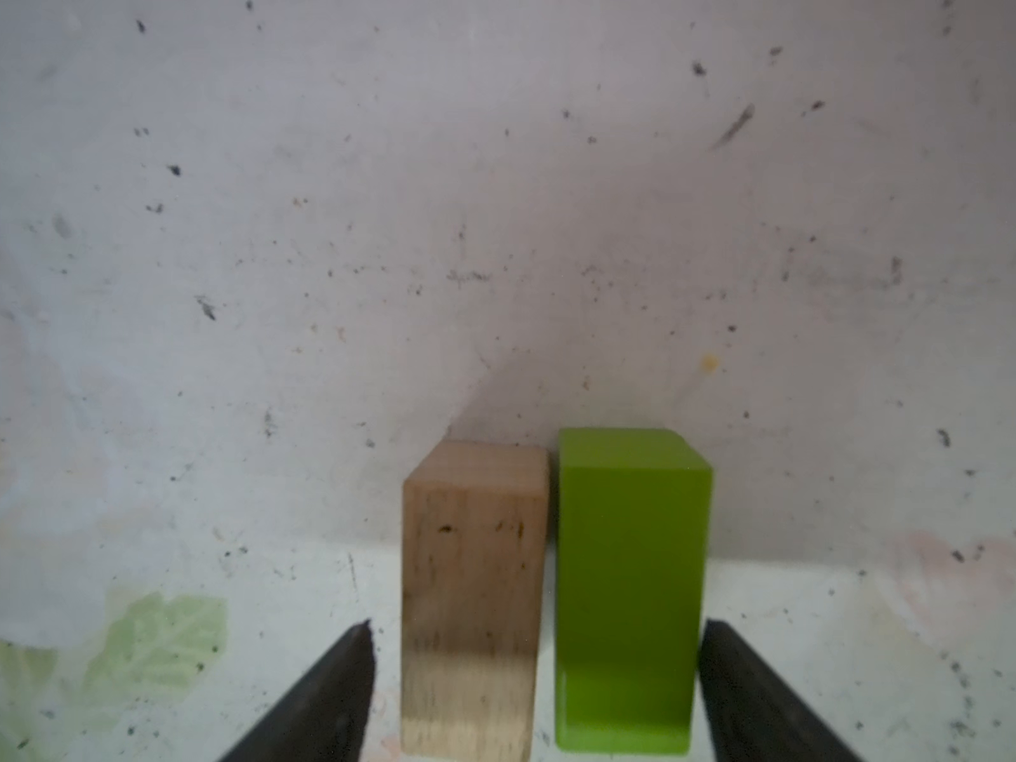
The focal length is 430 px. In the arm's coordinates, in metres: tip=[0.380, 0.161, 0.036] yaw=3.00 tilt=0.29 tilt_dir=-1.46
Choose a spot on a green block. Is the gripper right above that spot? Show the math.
Green block: at (632, 474)
Where the gripper would land: (533, 646)
Gap right in the image ≈ 0.020 m
Gap up in the image ≈ 0.039 m
Image right, in the arm's axes = (cos(yaw), sin(yaw)) = (cos(3.00), sin(3.00)) = (-0.990, 0.141)
Image up, in the arm's axes = (-sin(yaw), cos(yaw)) = (-0.141, -0.990)
Move = gap right × image right + gap up × image up = 0.020 × (-0.990, 0.141) + 0.039 × (-0.141, -0.990) = (-0.025, -0.036) m
New position = tip + move = (0.380, 0.161) + (-0.025, -0.036) = (0.355, 0.125) m
Distance to move = √((-0.025)² + (-0.036)²) = 0.044 m
Lined up (within 0.02 m)? 0.044 ≥ 0.02, so no
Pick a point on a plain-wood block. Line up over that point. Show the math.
Plain-wood block: at (475, 496)
Where the gripper would land: (533, 646)
Gap right in the image ≈ -0.011 m
Gap up in the image ≈ 0.035 m
Image right, in the arm's axes = (cos(yaw), sin(yaw)) = (cos(3.00), sin(3.00)) = (-0.990, 0.141)
Image up, in the arm's axes = (-sin(yaw), cos(yaw)) = (-0.141, -0.990)
Move = gap right × image right + gap up × image up = -0.011 × (-0.990, 0.141) + 0.035 × (-0.141, -0.990) = (0.006, -0.036) m
New position = tip + move = (0.380, 0.161) + (0.006, -0.036) = (0.386, 0.125) m
Distance to move = √(0.006² + (-0.036)²) = 0.036 m
Lined up before the move (within 0.02 m)? 0.036 ≥ 0.02, so no
